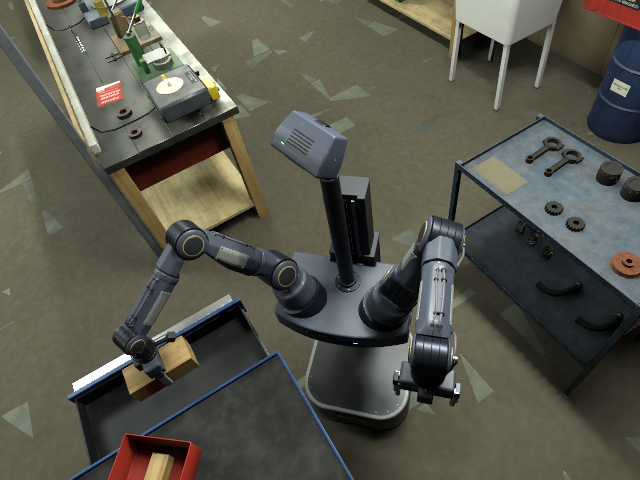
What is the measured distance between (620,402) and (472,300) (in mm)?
795

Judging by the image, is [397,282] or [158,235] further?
[158,235]

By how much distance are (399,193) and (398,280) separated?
1845 millimetres

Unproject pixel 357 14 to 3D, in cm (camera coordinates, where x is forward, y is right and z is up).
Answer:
(454.8, 37.9, 227.9)

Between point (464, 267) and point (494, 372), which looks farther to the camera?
point (464, 267)

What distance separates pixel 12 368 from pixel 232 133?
74.23 inches

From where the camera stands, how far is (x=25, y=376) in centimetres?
259.2

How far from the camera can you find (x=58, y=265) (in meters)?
3.073

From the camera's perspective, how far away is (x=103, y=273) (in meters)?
2.973

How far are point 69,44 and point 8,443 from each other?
252.9cm

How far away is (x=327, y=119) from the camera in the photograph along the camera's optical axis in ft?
11.835

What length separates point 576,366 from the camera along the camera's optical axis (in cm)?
219.1

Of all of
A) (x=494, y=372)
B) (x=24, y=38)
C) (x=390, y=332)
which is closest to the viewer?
(x=390, y=332)

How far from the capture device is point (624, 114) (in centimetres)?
285.2

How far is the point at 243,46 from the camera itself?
4489 mm

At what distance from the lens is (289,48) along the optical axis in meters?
4.342

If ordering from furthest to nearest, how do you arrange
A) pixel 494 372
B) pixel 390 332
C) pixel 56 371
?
pixel 56 371 → pixel 494 372 → pixel 390 332

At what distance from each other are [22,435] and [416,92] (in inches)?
137.25

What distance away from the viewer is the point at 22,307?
114.12 inches

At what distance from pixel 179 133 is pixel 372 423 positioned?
5.568 ft

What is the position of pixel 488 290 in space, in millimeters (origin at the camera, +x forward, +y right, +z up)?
(2502, 937, -281)

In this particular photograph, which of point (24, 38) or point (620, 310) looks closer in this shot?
point (620, 310)

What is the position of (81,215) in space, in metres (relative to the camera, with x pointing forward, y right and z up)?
(3.341, -1.771, 0.182)
